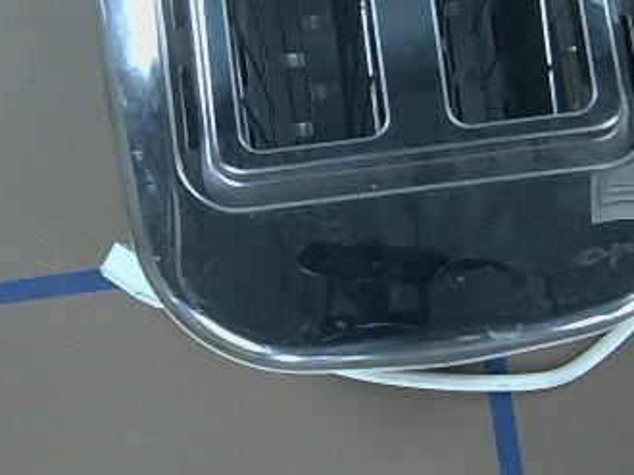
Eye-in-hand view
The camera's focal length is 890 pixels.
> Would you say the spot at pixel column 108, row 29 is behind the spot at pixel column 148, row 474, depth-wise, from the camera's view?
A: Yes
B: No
B
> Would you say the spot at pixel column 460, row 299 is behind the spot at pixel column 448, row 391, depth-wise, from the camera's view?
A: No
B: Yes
A
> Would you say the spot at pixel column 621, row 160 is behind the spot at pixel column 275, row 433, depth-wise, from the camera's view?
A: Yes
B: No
B
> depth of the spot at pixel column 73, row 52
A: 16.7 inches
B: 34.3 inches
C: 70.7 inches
A
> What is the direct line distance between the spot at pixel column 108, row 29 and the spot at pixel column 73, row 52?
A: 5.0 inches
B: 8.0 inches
B
